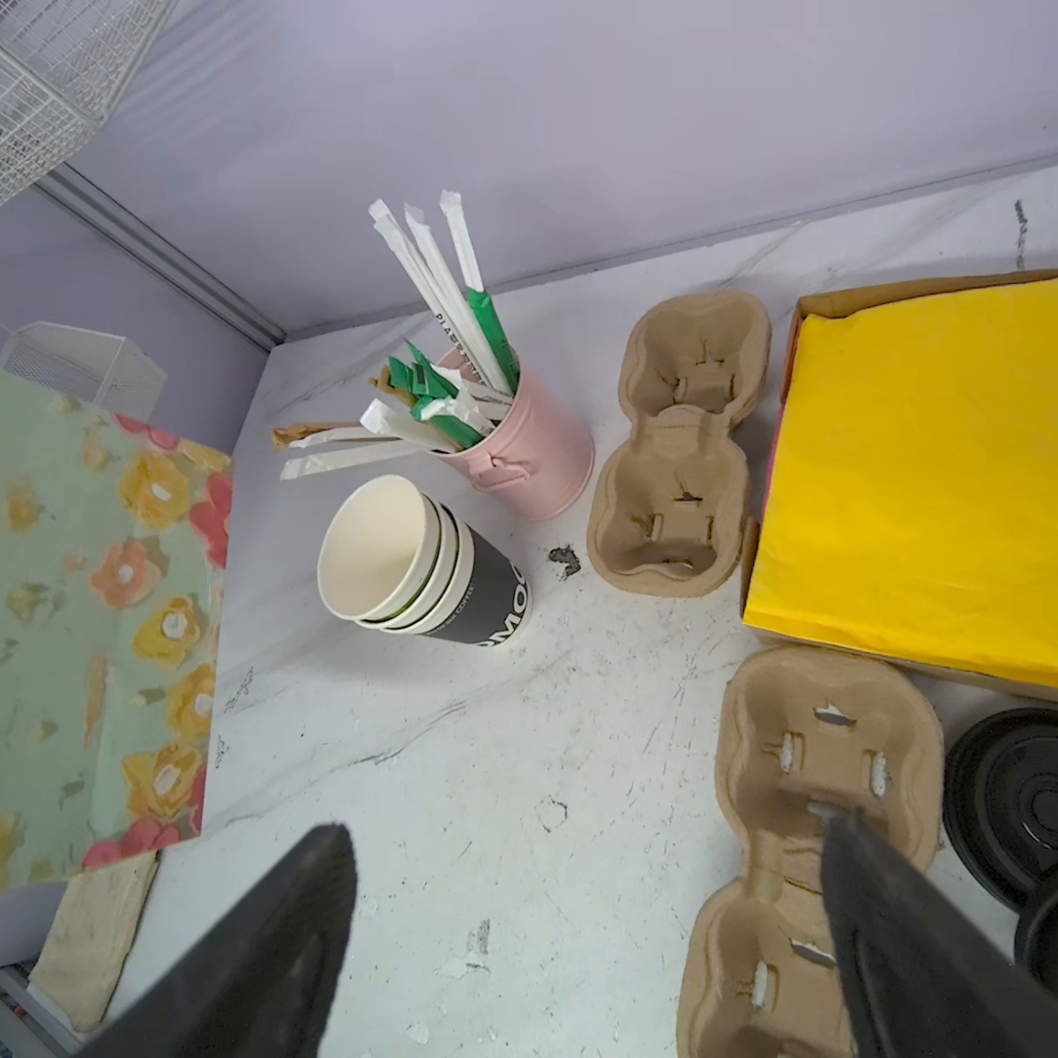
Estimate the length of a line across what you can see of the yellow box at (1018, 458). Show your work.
True size ≈ 20.9 cm
Opposite edges: (1002, 679), (1032, 272)
Size in the image = √((1032 − 1002)² + (679 − 272)²) = 408 px
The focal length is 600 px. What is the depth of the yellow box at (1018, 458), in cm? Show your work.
Depth = focal length × true size / size in the image = 600 × 20.9 / 408 = 30.7 cm
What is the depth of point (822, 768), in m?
0.34
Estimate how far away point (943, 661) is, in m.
0.28
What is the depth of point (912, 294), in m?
0.36
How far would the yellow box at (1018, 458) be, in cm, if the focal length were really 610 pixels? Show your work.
Depth = focal length × true size / size in the image = 610 × 20.9 / 408 = 31.2 cm
